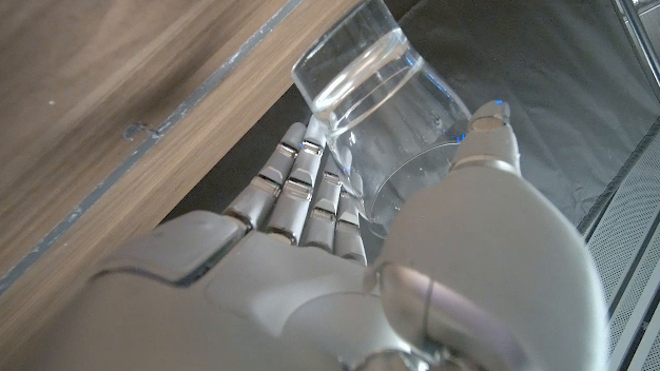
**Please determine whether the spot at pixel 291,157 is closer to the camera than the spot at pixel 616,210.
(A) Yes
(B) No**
A

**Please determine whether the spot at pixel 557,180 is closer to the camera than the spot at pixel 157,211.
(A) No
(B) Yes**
A

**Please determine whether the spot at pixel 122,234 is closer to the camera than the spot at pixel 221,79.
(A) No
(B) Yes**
A

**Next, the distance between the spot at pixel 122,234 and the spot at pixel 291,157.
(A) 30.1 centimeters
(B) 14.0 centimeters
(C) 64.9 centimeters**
A

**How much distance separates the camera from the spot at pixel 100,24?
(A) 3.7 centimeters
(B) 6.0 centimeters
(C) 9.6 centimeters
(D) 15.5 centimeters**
C

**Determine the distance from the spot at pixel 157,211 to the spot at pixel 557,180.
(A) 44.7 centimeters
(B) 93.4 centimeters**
B

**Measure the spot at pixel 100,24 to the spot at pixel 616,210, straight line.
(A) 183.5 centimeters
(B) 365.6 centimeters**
A

